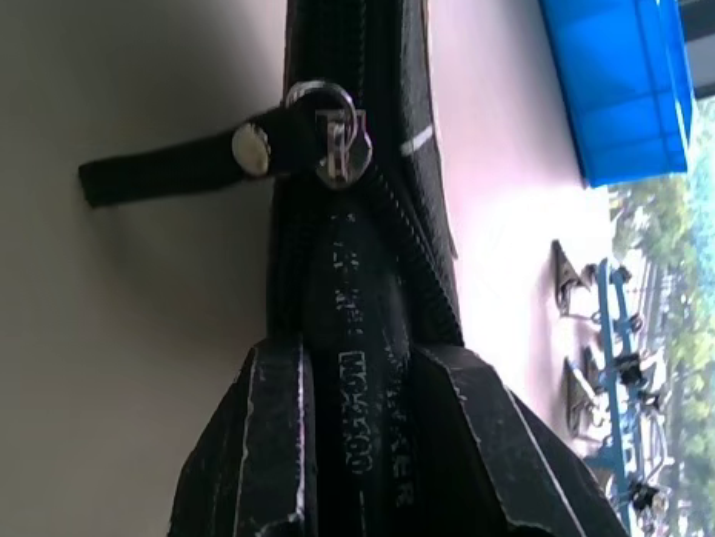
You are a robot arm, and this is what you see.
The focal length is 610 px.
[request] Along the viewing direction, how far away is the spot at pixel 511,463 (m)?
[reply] Approximately 0.062 m
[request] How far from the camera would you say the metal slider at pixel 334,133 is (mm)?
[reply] Approximately 95 mm
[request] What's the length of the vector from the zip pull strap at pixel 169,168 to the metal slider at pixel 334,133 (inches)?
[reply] Approximately 1.3 in
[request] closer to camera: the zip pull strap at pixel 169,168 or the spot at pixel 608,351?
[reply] The zip pull strap at pixel 169,168
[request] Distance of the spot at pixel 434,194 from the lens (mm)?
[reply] Approximately 105 mm
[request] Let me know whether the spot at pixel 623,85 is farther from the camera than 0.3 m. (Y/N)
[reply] Y
